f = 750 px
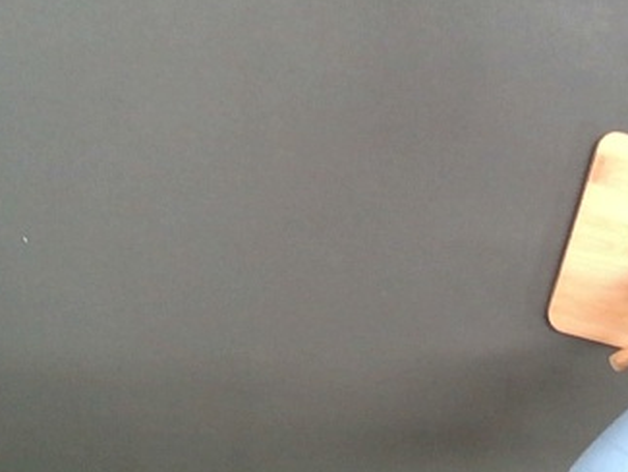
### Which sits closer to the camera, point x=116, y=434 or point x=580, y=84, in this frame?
Point x=580, y=84

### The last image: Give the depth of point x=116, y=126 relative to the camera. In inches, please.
Approx. 24.9in

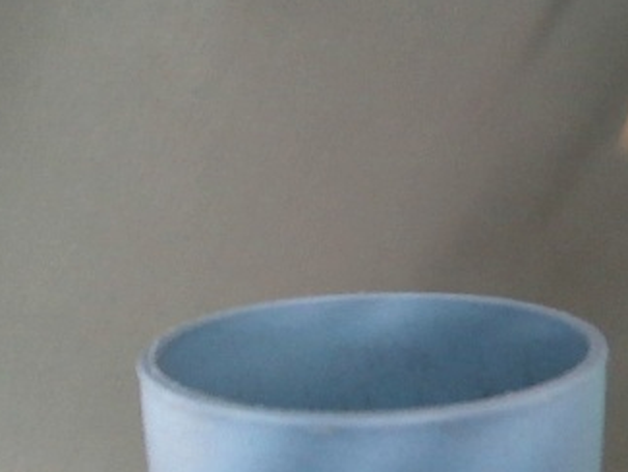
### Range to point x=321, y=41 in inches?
Approx. 19.0in

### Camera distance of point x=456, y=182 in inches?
Approx. 20.2in

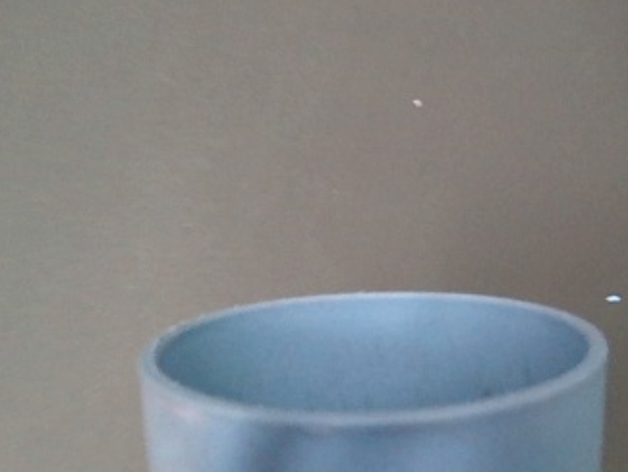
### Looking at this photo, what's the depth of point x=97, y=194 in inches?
Approx. 16.5in

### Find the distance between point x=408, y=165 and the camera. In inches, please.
Approx. 15.2in

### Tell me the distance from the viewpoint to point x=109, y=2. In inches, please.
Approx. 14.9in

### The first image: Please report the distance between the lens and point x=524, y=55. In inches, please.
Approx. 22.4in

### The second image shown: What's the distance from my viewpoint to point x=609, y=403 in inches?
Approx. 23.0in

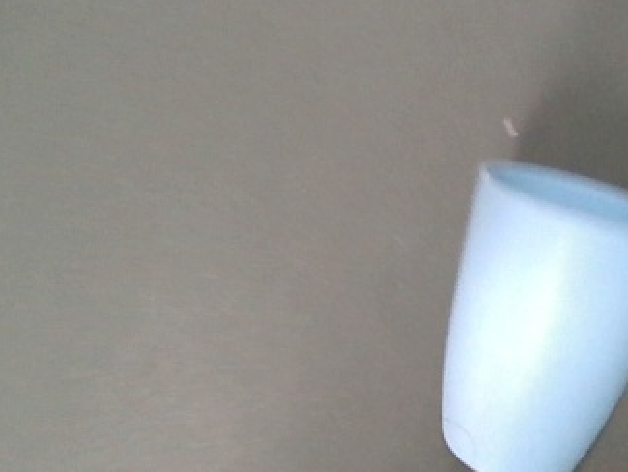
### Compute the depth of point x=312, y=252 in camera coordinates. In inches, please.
Approx. 12.8in

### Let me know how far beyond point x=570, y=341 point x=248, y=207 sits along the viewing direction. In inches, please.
Approx. 3.4in

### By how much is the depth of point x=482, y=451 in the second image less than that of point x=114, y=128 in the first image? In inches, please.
21.1in

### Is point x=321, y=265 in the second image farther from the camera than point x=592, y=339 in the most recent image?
Yep

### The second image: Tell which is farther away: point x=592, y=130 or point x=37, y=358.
Point x=37, y=358

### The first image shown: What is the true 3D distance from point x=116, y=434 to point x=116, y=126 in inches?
Approx. 10.1in

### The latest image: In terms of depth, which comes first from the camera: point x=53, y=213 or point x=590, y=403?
Point x=590, y=403

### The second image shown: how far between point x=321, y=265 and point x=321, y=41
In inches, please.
Approx. 6.7in

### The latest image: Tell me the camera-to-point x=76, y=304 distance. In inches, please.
Approx. 13.8in

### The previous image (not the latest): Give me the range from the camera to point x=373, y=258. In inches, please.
Approx. 16.1in

